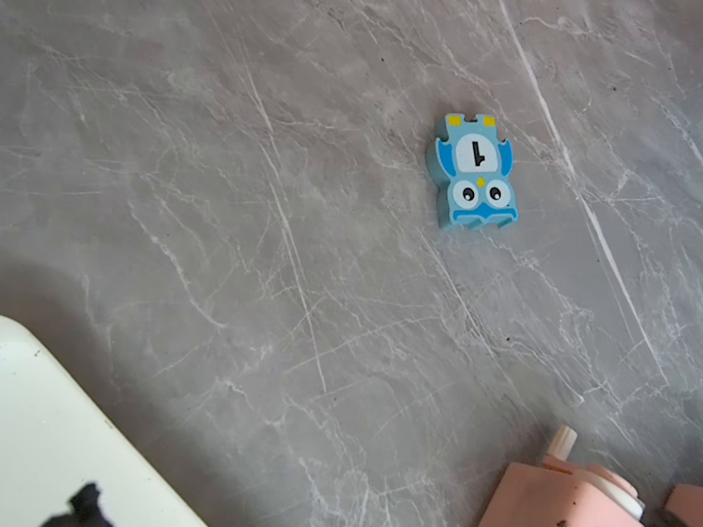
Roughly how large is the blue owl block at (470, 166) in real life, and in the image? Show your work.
True size ≈ 6.7 cm
Opposite edges: (467, 120), (476, 228)
Size in the image = √((476 − 467)² + (228 − 120)²) = 108 px
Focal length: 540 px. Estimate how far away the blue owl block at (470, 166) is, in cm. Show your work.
Distance = focal length × true size / size in the image = 540 × 6.7 / 108 = 33.5 cm
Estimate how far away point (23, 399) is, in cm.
26.6
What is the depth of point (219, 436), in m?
0.288
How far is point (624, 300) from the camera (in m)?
0.379
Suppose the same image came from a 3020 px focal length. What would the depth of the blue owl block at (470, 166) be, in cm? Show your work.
Distance = focal length × true size / size in the image = 3020 × 6.7 / 108 = 187.4 cm
